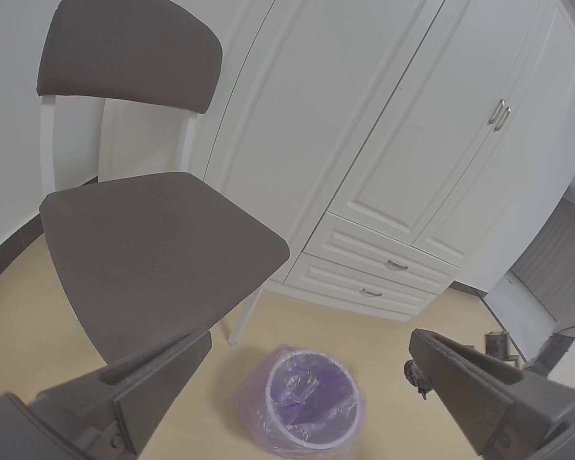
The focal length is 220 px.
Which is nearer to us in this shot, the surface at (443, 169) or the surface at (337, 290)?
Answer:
The surface at (443, 169)
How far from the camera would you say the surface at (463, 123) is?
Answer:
53.8 cm
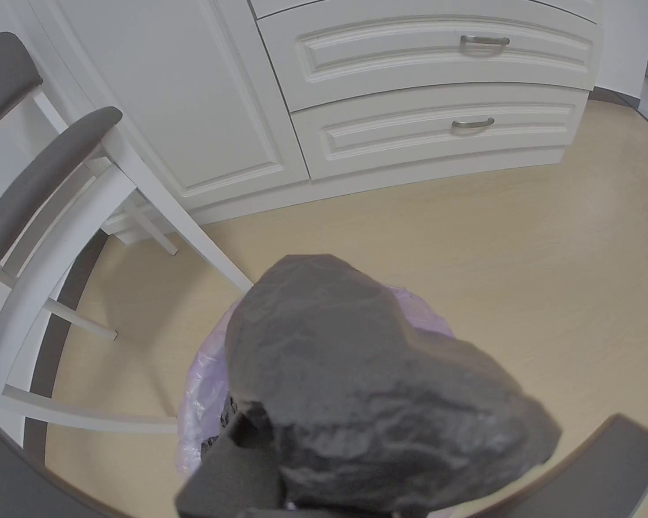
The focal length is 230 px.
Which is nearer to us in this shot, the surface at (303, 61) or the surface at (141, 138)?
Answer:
The surface at (303, 61)
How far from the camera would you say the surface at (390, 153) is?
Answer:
49.4 cm
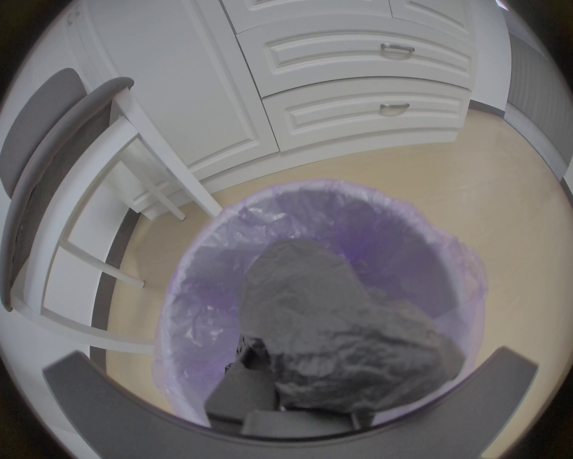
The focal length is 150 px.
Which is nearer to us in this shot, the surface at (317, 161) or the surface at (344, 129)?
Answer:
The surface at (344, 129)
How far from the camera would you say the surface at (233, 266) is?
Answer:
15.2 cm
